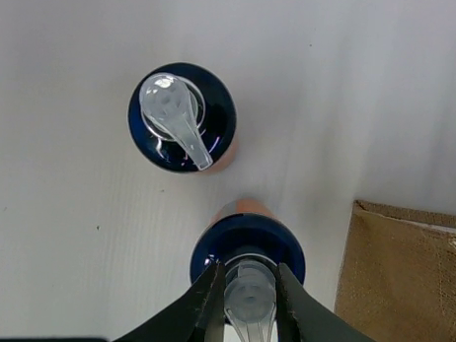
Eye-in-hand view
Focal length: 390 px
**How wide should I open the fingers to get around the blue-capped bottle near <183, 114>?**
54 mm

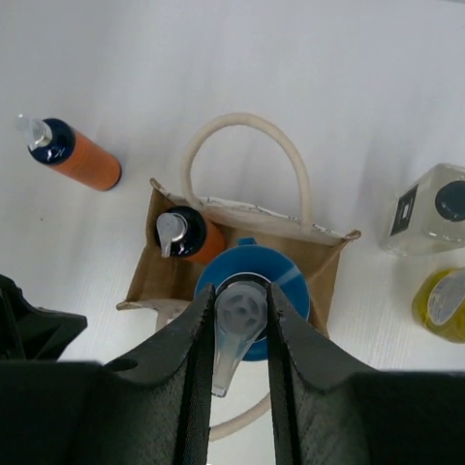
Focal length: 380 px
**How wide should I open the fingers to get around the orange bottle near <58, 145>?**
53 mm

